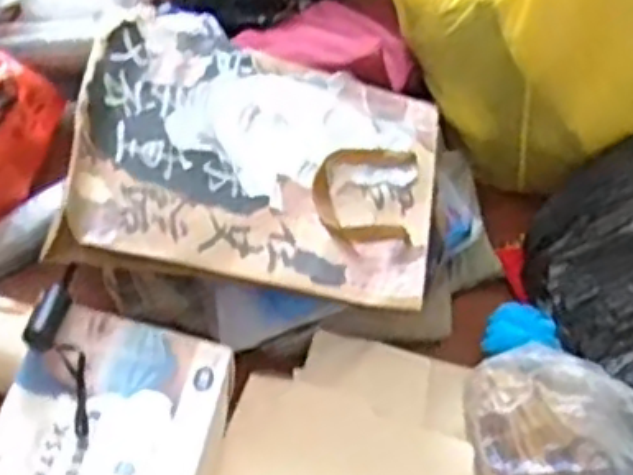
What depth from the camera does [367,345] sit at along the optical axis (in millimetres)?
1013

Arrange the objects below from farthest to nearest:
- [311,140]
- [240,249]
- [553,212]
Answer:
[553,212]
[311,140]
[240,249]

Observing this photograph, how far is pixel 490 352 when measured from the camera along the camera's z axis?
106.8cm

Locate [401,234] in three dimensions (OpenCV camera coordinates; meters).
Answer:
(0.089, -0.002, 0.990)

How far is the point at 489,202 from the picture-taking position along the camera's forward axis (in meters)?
1.239

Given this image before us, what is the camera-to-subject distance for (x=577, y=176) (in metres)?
1.200

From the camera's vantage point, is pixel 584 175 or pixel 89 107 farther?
pixel 584 175

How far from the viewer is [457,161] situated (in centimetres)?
120.1

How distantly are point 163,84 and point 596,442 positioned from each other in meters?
0.598

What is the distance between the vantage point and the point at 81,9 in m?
1.250

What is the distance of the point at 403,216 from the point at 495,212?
0.265 meters

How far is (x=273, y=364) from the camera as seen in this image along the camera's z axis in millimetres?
1000

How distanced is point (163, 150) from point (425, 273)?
1.005 ft

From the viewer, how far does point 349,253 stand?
976 millimetres

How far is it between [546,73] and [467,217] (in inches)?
7.44

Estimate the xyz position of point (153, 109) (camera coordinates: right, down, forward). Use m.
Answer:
(-0.182, -0.143, 1.036)

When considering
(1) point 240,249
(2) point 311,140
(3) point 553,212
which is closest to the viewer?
(1) point 240,249

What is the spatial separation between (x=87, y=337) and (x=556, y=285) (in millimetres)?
523

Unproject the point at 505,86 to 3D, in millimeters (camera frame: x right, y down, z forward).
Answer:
(217, -173, 1118)

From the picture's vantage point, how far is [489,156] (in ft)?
3.949

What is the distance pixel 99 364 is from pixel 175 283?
0.458ft

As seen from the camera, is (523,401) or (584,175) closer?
(523,401)

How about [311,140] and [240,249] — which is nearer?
[240,249]
